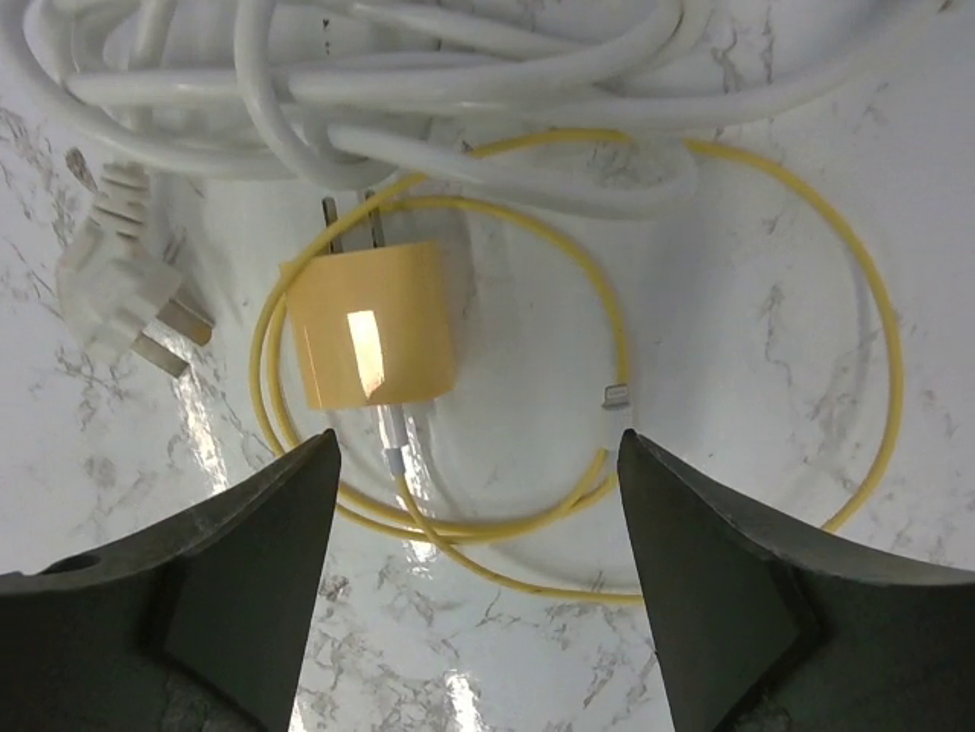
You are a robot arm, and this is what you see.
Say the gripper slides left. Does it end up farther from the plug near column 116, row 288?
no
Can you tell me whether the mustard-yellow plastic wall charger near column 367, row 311 is within 70 mm of the gripper's fingertips in a straight line?
yes
Does a forward translation of 20 mm carry the gripper's fingertips past the point level with the plug?
no
